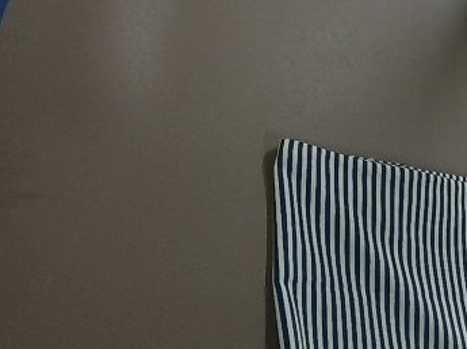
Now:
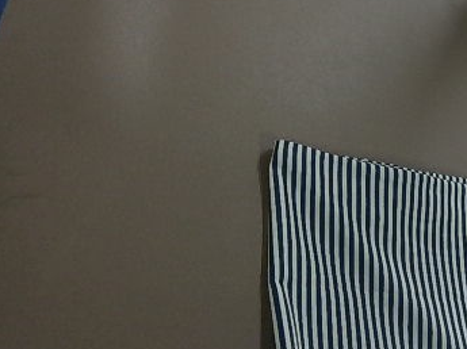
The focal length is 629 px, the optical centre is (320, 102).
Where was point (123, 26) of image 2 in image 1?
[127, 24]
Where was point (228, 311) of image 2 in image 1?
[232, 312]
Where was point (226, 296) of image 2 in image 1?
[230, 297]
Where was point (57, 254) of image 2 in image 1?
[60, 255]
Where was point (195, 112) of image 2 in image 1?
[199, 111]
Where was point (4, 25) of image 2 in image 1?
[7, 22]
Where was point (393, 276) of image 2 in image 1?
[399, 277]
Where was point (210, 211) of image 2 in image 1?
[214, 211]
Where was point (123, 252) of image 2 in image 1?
[127, 252]
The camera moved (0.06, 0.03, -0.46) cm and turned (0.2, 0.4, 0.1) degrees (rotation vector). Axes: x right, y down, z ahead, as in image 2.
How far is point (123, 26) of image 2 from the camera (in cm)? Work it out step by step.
Same point in image 1: (127, 24)
Lens distortion: small
With the camera's turn undone = (127, 24) rotated by (-0.2, -0.4, -0.1) degrees = (122, 26)
Parallax in x = 122 − 123 = -1 px, too small to triangulate
Estimated depth ≈ 39.7 cm
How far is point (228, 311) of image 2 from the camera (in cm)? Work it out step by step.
Same point in image 1: (232, 312)
Lens distortion: small
With the camera's turn undone = (232, 312) rotated by (-0.2, -0.4, -0.1) degrees = (228, 315)
Parallax in y = 315 − 311 = 4 px, too small to triangulate
Estimated depth ≈ 35.2 cm
